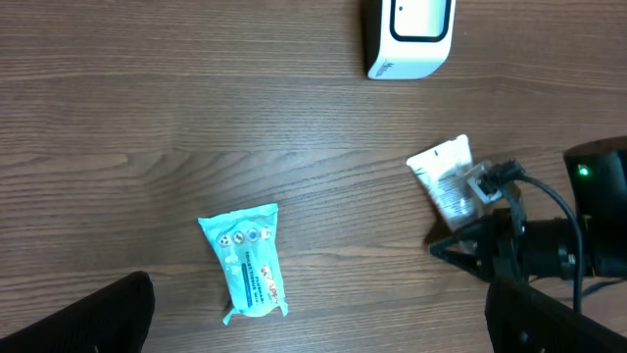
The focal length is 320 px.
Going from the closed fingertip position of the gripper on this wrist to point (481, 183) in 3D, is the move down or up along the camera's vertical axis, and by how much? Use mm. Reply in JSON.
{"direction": "up", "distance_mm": 27}

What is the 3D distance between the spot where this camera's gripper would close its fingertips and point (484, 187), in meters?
0.292

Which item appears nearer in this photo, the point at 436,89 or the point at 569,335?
the point at 569,335

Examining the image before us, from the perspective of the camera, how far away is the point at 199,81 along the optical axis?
367 mm

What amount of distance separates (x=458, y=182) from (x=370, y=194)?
123 millimetres

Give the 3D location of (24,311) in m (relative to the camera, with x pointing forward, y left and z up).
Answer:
(0.322, 0.297, -0.137)

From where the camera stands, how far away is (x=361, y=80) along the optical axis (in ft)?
1.340

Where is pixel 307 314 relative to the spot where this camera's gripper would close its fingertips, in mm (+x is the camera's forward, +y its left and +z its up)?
(287, 10, -131)

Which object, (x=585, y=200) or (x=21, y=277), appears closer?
(x=585, y=200)

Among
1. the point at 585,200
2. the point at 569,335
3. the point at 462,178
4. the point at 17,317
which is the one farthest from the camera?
the point at 462,178

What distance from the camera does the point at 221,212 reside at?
366 mm

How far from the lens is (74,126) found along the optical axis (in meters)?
0.338

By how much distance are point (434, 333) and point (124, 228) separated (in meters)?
0.401

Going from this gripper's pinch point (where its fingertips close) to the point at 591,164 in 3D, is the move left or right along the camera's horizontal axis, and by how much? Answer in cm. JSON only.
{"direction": "right", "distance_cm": 23.8}

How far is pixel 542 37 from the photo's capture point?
1.549 ft

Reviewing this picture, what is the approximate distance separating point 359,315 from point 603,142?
312 millimetres

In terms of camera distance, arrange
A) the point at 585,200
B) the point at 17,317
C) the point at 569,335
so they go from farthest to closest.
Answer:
the point at 17,317 → the point at 585,200 → the point at 569,335

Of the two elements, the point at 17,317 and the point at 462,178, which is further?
the point at 462,178

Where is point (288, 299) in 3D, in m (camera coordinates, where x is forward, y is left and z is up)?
(0.378, 0.033, -0.145)

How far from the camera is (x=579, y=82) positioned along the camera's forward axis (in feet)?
1.589

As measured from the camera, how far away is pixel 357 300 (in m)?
0.396

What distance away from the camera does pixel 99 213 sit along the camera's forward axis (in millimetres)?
339

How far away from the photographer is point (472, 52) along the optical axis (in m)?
0.446

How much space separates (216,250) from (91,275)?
5.25 inches

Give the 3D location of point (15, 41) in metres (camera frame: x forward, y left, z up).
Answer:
(0.330, 0.314, 0.142)

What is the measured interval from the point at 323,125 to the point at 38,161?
0.311 m

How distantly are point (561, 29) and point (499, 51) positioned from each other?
122 millimetres
